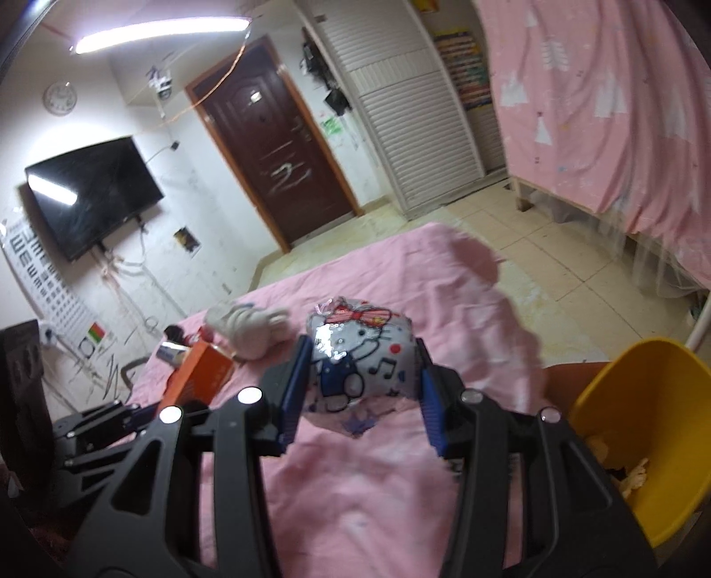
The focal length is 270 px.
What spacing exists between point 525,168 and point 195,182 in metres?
2.58

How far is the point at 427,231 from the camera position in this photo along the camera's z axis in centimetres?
34.1

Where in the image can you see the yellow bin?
[640, 400]

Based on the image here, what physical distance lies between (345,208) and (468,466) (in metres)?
2.72

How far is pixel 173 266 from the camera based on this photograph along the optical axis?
145.7 cm

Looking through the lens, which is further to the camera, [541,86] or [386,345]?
[541,86]

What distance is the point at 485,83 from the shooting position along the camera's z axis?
1.60m

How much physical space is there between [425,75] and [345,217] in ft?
5.16

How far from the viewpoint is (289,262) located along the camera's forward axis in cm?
254.7

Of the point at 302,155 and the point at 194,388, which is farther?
the point at 302,155

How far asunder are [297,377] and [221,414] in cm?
3.1

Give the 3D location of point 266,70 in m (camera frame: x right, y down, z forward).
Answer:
(-0.848, -1.899, 1.840)

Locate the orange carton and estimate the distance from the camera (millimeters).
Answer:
[200, 378], 147 millimeters

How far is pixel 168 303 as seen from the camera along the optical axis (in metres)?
1.29

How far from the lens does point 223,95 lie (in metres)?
1.89

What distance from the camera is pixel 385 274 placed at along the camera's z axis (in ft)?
0.94

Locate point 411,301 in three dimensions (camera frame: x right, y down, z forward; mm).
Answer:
(46, 19, 242)

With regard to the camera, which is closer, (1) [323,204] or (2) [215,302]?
(2) [215,302]

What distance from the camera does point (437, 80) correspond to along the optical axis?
154.9 centimetres
